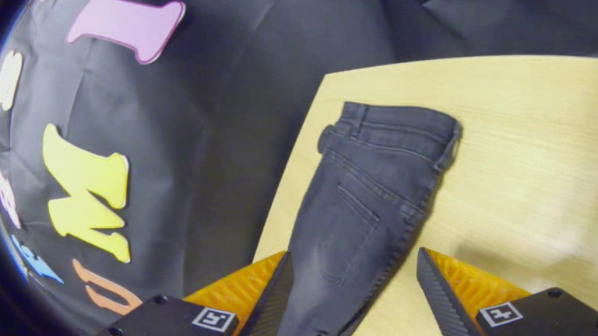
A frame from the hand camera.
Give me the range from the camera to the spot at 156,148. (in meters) 0.473 m
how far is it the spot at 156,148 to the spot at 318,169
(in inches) 14.4 in
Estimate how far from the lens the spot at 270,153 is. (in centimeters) 57.3 cm
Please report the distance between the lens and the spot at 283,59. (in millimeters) 502 mm
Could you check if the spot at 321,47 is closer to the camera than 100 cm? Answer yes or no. Yes
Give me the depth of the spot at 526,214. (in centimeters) 11.1 cm
